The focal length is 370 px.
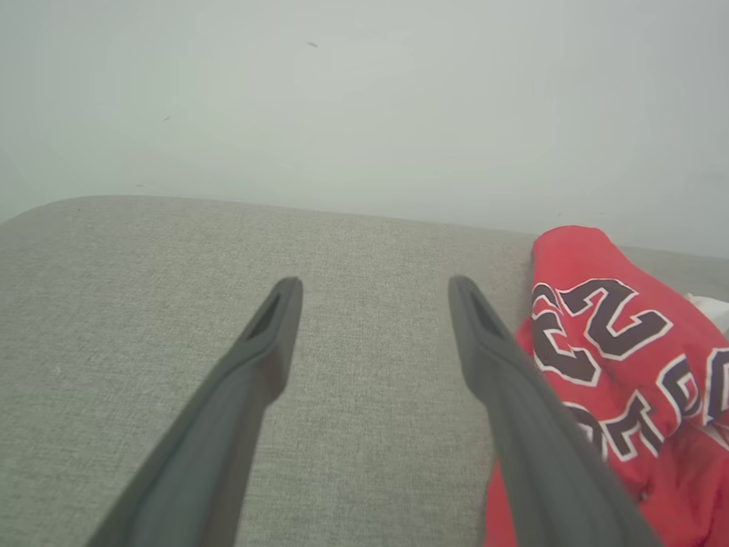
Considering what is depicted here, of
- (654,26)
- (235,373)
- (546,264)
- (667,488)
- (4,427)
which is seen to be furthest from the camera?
(654,26)

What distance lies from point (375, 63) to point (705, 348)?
1.571 feet

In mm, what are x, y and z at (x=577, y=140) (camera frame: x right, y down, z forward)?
(317, -200, 526)

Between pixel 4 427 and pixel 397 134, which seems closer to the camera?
pixel 4 427

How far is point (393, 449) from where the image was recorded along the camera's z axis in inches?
7.62

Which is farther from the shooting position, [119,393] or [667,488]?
[119,393]

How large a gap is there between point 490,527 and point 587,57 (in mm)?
563

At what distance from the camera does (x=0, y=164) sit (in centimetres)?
59.8

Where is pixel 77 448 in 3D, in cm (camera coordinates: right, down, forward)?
(-14.0, 8.5, 18.5)

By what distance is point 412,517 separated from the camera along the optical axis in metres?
0.170

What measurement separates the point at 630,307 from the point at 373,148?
428 millimetres

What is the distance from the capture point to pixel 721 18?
42.9cm

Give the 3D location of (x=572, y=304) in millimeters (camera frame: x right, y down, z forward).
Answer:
(137, 20, 237)

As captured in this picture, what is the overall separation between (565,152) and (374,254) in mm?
387

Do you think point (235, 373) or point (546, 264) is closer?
point (235, 373)

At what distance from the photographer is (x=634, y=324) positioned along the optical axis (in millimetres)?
193

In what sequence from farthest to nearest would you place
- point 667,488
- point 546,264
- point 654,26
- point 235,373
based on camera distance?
point 654,26 → point 546,264 → point 667,488 → point 235,373

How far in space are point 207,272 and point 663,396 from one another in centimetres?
30.3

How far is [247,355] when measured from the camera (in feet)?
0.254

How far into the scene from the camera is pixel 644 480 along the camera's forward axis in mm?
153

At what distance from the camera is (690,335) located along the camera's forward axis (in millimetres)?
173

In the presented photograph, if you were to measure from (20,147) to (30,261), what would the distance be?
0.423m

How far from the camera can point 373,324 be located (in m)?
0.267
